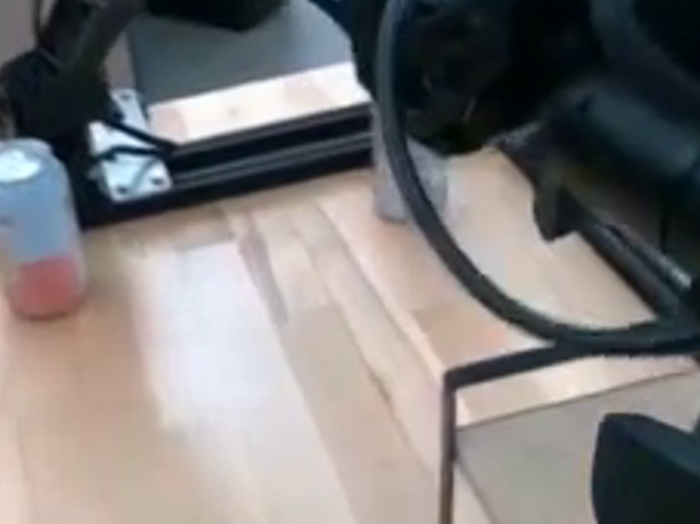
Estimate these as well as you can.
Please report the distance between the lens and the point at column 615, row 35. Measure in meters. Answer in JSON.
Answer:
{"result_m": 0.273}
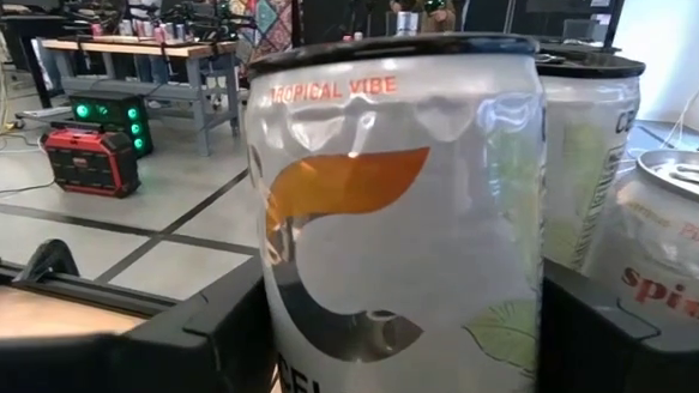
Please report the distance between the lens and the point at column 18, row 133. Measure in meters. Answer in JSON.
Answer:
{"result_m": 3.425}
